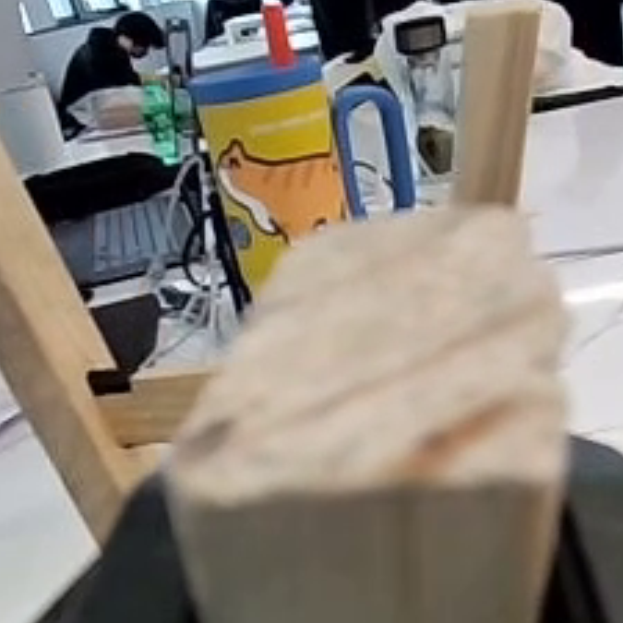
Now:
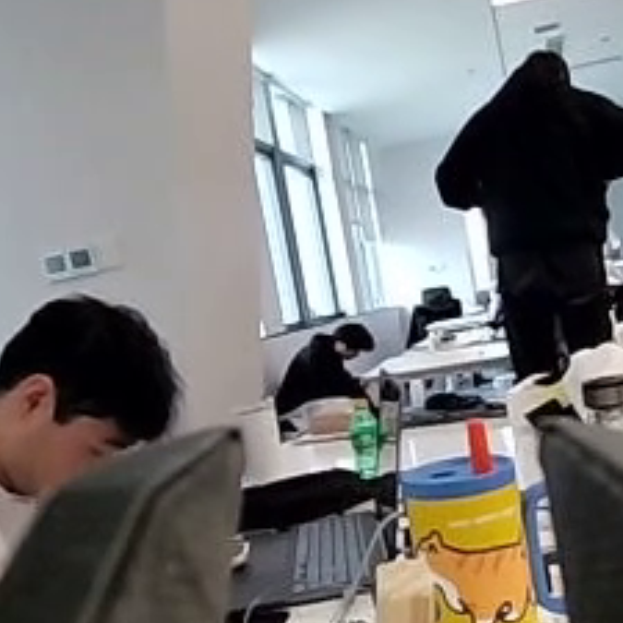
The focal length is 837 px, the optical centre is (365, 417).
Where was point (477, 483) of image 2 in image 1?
[278, 79]
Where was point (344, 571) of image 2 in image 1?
[150, 247]
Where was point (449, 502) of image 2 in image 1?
[248, 104]
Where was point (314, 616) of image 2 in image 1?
[120, 290]
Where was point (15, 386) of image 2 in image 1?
out of view
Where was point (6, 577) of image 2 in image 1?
on the gripper
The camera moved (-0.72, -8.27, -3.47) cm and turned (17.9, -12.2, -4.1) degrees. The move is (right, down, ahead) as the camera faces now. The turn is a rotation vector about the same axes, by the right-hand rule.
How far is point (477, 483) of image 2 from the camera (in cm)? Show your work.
Same point in image 1: (278, 79)
Lens distortion: small
Corrected for the turn = (278, 79) rotated by (-17.9, 12.2, 4.1) degrees = (472, 359)
Shift in y = 359 - 483 = -124 px
Pixels from centre = 359 - 417 = -58 px
Depth = (focal length * move down - pixels from centre * move ahead) / shift = (837 * (-8.27) - (-58) * (-3.47)) / (-124) = (-6921.99 - 201.26) / (-124) = -7123.25 / (-124) = 57.4 cm
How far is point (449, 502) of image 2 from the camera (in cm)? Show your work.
Same point in image 1: (248, 104)
Lens distortion: small
Corrected for the turn = (248, 104) rotated by (-17.9, 12.2, 4.1) degrees = (442, 380)
Shift in y = 380 - 502 = -122 px
Pixels from centre = 380 - 417 = -37 px
Depth = (focal length * move down - pixels from centre * move ahead) / shift = (837 * (-8.27) - (-37) * (-3.47)) / (-122) = (-6921.99 - 128.39) / (-122) = -7050.38 / (-122) = 57.8 cm
